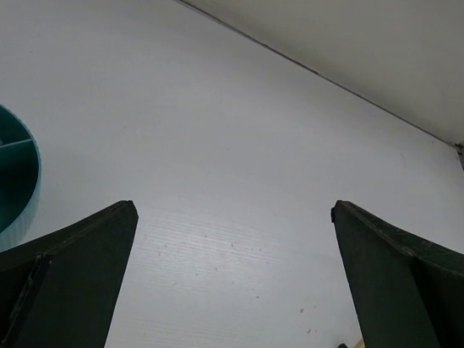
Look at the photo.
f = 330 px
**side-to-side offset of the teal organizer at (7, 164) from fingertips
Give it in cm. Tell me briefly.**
20.0cm left, more or less.

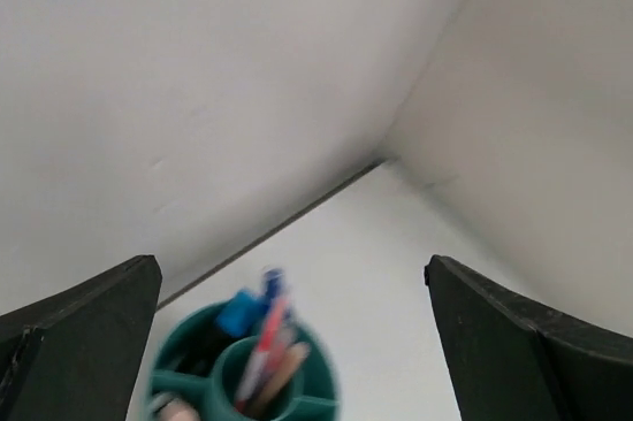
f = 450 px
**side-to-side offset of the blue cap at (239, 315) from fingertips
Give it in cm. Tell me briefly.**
5.0cm left, more or less.

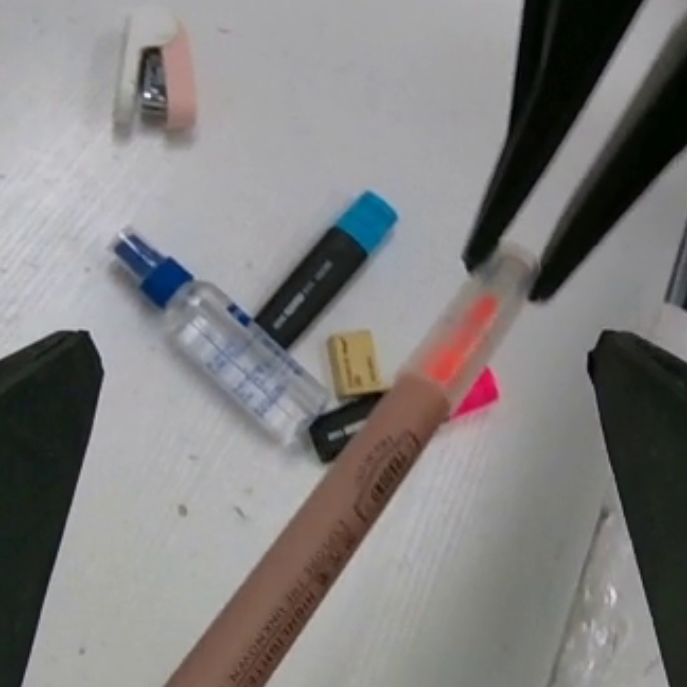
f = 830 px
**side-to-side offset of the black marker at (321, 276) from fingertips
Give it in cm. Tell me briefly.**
2.3cm left, more or less.

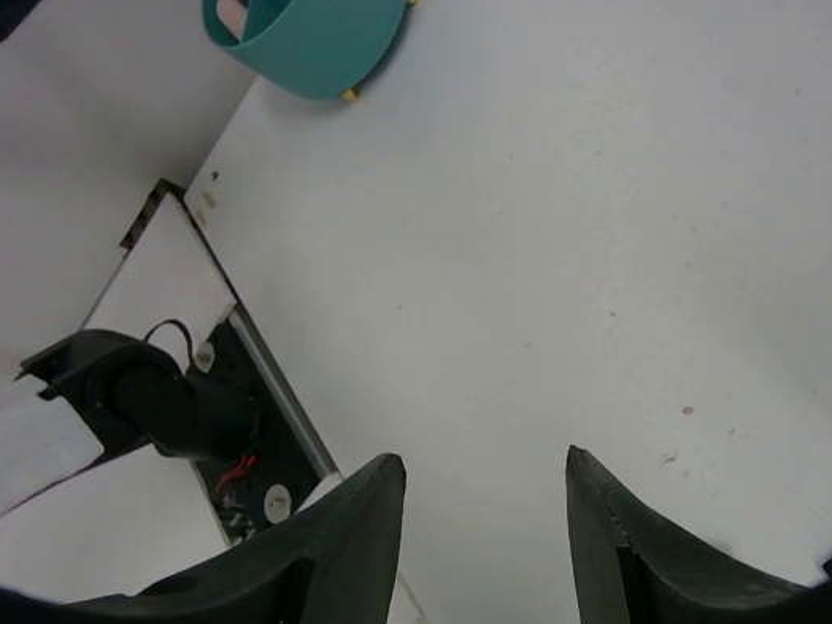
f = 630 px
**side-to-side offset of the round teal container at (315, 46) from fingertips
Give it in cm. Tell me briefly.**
12.9cm left, more or less.

